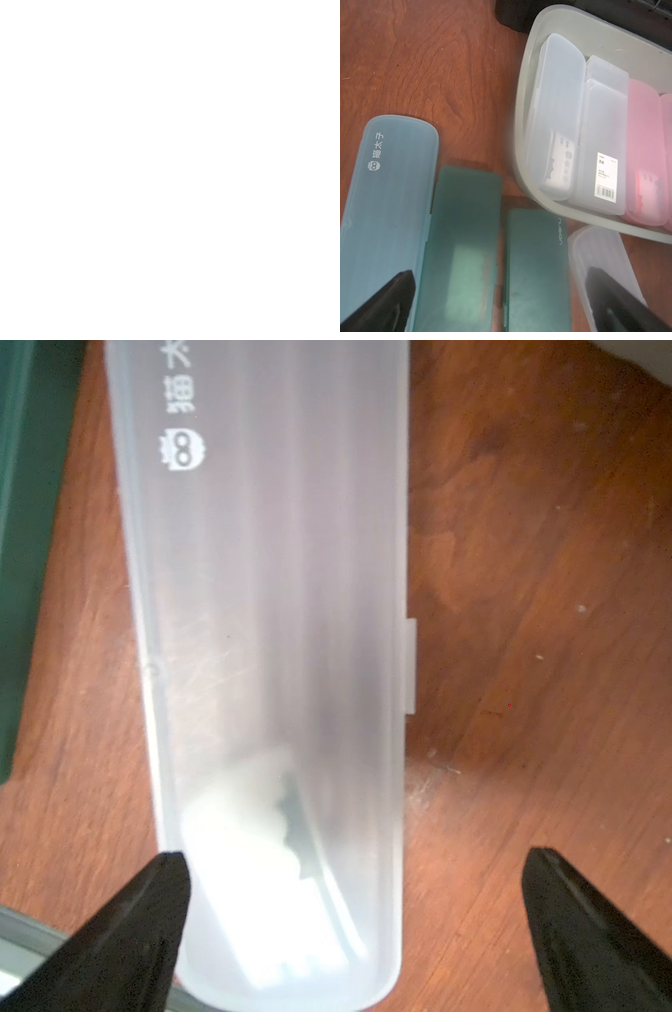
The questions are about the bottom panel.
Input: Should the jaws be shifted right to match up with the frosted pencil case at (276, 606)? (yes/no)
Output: no
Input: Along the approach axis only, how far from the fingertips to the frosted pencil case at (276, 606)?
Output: Around 5.0 cm forward.
